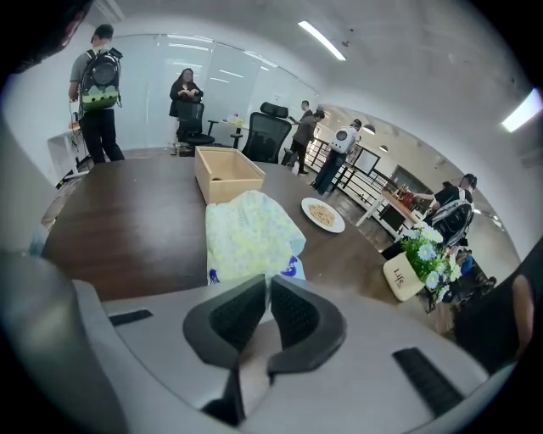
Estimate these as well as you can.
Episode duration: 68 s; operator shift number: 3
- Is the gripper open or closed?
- Slightly open
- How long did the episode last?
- The episode lasted 68 seconds.
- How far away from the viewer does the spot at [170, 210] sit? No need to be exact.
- Roughly 8 inches
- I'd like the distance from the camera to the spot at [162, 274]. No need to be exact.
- Roughly 5 inches
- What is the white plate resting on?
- The white plate is on the dark brown table.
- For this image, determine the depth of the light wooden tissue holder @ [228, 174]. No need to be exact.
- Roughly 15 inches
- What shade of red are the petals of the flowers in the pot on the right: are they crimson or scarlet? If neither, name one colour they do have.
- White
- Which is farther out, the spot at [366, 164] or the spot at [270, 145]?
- The spot at [366, 164]
